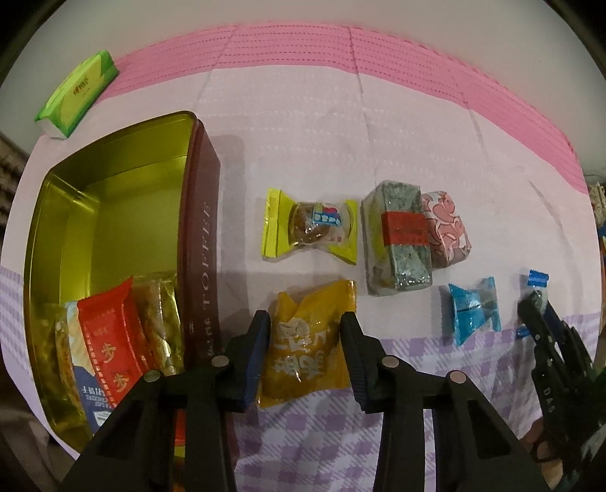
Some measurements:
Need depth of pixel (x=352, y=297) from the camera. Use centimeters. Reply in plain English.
Pixel (x=352, y=297) has a depth from the camera of 12.0 cm.
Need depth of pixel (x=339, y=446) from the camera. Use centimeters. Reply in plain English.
Pixel (x=339, y=446) has a depth from the camera of 11.4 cm.
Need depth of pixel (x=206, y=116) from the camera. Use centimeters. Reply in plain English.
Pixel (x=206, y=116) has a depth from the camera of 16.1 cm.
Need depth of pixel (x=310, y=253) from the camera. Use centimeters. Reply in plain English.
Pixel (x=310, y=253) has a depth from the camera of 14.0 cm.
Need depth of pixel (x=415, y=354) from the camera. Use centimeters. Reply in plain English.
Pixel (x=415, y=354) has a depth from the camera of 13.0 cm.
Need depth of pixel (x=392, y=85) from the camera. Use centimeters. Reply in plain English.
Pixel (x=392, y=85) has a depth from the camera of 17.8 cm.
